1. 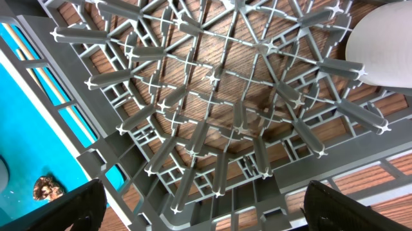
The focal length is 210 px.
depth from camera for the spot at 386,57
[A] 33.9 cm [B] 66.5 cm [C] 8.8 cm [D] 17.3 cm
[D] 17.3 cm
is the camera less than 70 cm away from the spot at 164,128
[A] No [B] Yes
[B] Yes
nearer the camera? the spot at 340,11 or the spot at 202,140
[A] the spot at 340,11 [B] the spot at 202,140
[A] the spot at 340,11
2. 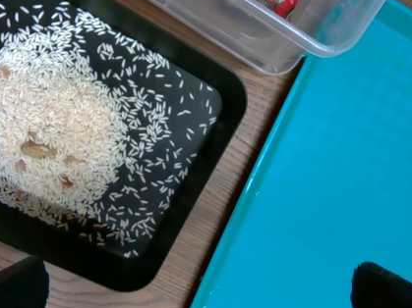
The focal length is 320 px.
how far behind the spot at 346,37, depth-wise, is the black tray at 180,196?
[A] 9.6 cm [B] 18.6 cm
[A] 9.6 cm
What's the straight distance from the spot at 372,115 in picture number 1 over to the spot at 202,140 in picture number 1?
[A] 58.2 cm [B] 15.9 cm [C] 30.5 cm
[B] 15.9 cm
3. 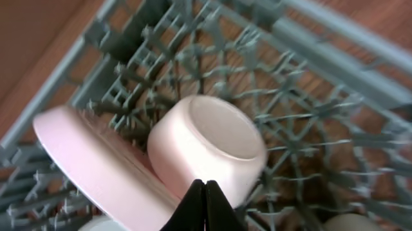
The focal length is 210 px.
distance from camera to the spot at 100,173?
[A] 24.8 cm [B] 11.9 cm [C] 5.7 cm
[B] 11.9 cm
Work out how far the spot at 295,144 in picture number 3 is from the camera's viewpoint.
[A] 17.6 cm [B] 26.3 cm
[B] 26.3 cm
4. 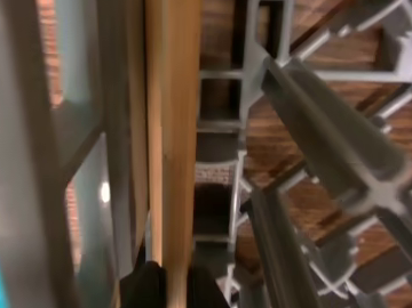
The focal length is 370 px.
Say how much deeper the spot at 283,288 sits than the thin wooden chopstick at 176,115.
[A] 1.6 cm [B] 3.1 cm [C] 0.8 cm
[B] 3.1 cm
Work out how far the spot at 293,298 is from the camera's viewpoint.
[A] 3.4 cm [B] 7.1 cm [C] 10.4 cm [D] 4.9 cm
[C] 10.4 cm
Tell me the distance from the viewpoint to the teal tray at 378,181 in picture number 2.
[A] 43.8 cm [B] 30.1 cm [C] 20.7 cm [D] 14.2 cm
[B] 30.1 cm
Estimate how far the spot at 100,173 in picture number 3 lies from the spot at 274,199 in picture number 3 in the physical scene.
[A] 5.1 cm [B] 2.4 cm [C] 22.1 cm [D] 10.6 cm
[C] 22.1 cm
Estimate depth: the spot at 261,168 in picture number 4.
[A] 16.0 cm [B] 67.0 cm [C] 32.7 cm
[A] 16.0 cm
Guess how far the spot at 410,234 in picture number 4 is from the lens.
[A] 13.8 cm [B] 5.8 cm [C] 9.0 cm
[A] 13.8 cm
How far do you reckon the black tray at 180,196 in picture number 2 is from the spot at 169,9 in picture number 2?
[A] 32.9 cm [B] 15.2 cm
[B] 15.2 cm
